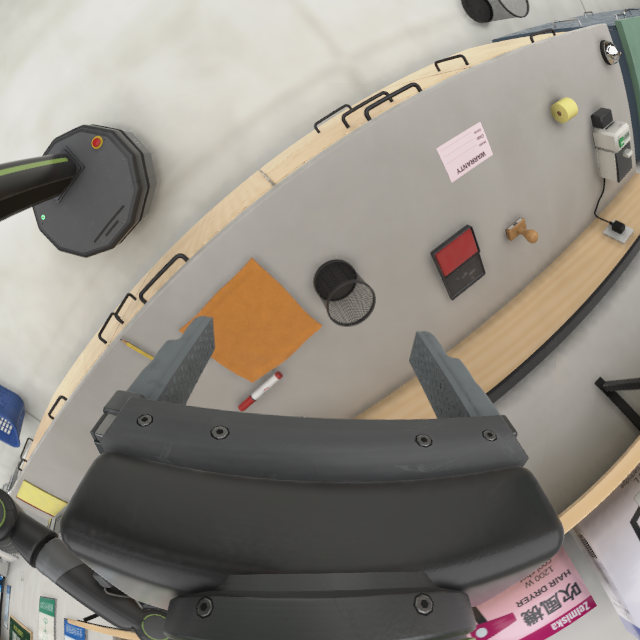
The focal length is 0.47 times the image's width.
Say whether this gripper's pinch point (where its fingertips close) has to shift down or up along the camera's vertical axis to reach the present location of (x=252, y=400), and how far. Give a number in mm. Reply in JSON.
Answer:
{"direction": "down", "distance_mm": 167}

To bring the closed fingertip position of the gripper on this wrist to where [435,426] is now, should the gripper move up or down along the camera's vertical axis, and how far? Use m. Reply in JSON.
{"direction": "down", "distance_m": 0.018}

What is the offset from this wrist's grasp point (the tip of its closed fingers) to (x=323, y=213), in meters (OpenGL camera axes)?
(0.009, 0.189, -0.320)

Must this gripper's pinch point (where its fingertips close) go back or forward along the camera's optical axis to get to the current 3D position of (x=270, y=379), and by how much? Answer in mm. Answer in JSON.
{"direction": "forward", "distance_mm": 467}

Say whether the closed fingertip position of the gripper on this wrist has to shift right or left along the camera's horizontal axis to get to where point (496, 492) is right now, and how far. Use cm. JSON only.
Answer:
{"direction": "right", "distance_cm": 4.2}

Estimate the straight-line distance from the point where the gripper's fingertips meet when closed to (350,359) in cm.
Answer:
51.9

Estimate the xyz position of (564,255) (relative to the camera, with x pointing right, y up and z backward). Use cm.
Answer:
(71.6, 18.9, -66.9)

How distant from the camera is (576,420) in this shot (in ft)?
1.548

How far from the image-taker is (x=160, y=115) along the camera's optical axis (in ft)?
3.061

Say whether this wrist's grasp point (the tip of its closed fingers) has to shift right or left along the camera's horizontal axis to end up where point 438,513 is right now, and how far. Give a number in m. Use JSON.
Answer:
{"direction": "right", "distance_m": 0.027}

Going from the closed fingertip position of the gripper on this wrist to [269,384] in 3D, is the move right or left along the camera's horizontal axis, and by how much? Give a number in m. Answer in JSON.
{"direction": "left", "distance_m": 0.105}

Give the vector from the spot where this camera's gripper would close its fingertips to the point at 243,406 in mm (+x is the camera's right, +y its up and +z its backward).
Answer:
(-169, -184, -484)

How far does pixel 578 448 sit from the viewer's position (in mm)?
434

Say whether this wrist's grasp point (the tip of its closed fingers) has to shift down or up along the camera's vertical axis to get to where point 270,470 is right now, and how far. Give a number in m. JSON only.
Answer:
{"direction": "down", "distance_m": 0.021}

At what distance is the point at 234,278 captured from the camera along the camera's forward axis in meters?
0.500

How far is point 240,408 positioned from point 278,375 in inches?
5.02

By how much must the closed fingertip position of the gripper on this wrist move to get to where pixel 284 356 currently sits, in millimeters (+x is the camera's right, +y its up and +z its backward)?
(-70, -64, -450)

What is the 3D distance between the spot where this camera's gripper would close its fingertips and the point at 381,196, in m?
0.412

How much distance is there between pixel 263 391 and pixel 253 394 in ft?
0.086
